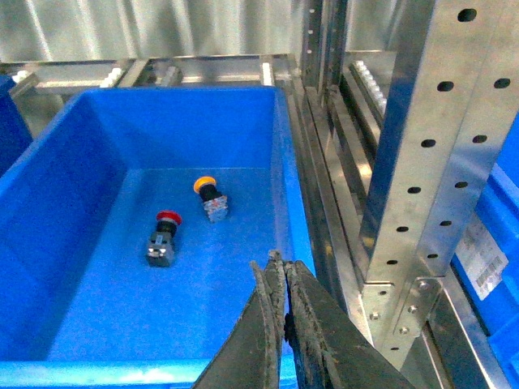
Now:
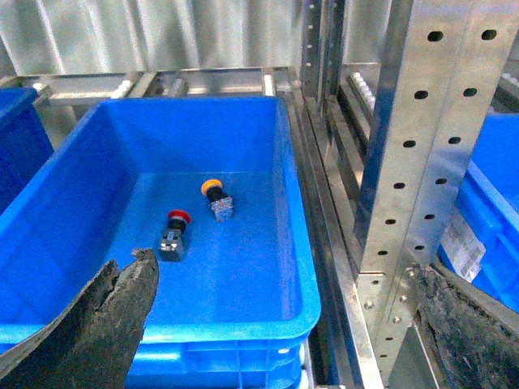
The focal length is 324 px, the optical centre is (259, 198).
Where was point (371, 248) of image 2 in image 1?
[379, 257]
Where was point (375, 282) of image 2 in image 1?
[383, 293]
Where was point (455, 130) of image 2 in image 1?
[481, 127]
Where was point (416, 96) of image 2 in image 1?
[439, 88]
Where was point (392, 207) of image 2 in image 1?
[404, 213]
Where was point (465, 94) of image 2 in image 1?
[496, 85]
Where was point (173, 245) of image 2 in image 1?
[162, 250]
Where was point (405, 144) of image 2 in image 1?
[423, 144]
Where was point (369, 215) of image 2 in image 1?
[378, 222]
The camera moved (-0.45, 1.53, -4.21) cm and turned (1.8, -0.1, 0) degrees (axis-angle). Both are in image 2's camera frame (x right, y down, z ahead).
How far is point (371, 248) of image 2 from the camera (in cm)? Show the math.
In image 1: (379, 257)
Lens distortion: small
With the camera's turn undone = (379, 257) rotated by (-1.8, 0.1, 0) degrees = (380, 268)
Parallax in y = 268 − 248 = 20 px
Pixels from centre = 268 − 198 = 70 px
Depth = (focal length × move down − pixels from centre × move ahead) / parallax = (324 × 1.53 − 70 × (-4.21)) / 20 = (495.72 − (-294.7)) / 20 = 790.42 / 20 = 39.5 cm
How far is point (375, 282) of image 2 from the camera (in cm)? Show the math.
In image 1: (383, 293)
Lens distortion: small
With the camera's turn undone = (383, 293) rotated by (-1.8, 0.1, 0) degrees = (385, 304)
Parallax in y = 304 − 282 = 22 px
Pixels from centre = 304 − 198 = 106 px
Depth = (focal length × move down − pixels from centre × move ahead) / parallax = (324 × 1.53 − 106 × (-4.21)) / 22 = (495.72 − (-446.26)) / 22 = 941.98 / 22 = 42.8 cm
